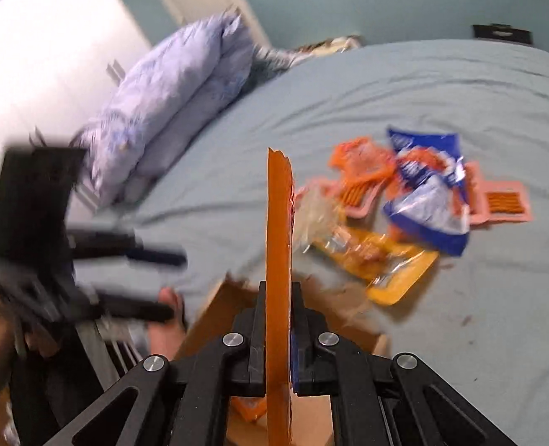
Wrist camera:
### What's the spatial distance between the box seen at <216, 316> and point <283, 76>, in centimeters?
Around 96.2 cm

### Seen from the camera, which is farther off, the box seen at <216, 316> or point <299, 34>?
Point <299, 34>

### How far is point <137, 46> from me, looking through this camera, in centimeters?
Around 151.1 cm

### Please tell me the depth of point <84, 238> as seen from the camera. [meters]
Around 0.172 m

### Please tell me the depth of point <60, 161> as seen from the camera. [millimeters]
Around 159 mm

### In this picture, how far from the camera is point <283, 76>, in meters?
Around 0.921 m

